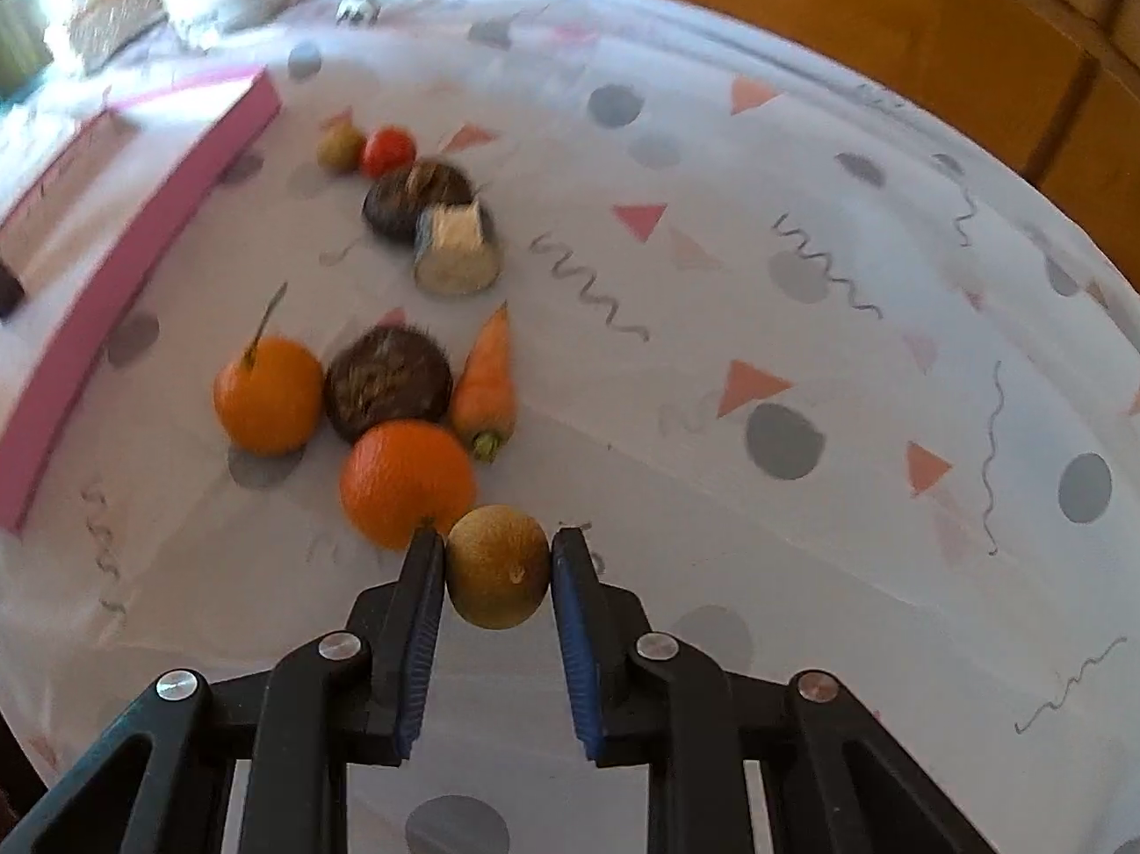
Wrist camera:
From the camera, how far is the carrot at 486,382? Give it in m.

about 0.176 m

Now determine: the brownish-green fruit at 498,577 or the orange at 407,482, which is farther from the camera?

the orange

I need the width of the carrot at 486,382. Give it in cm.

about 1.9 cm

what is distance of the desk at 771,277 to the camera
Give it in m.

about 0.211 m

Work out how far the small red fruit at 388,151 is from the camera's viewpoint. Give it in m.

about 0.234 m

